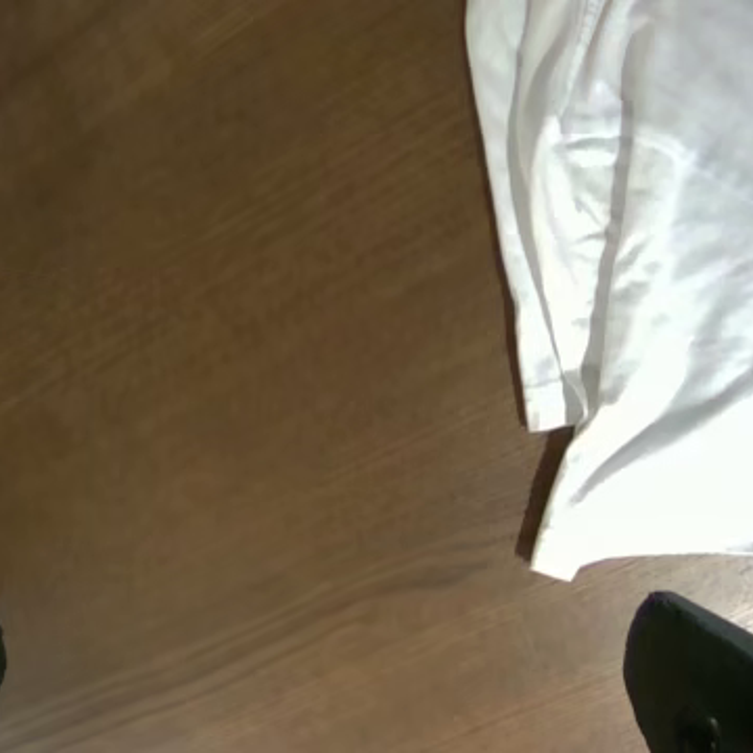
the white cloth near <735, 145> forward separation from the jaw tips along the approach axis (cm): 22.7
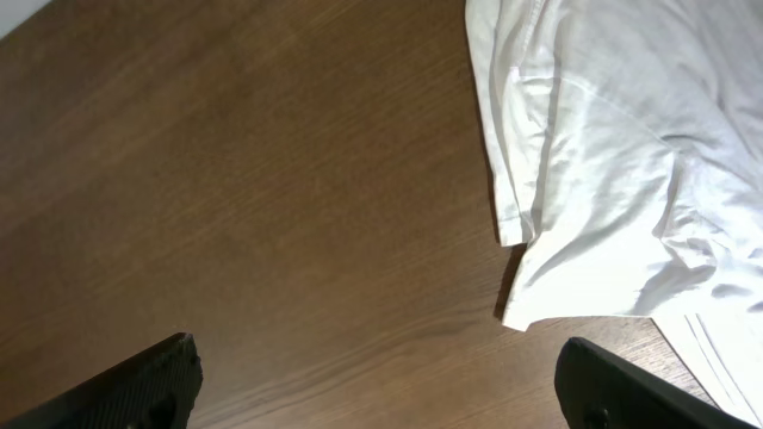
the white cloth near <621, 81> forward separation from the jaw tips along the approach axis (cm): 22.7
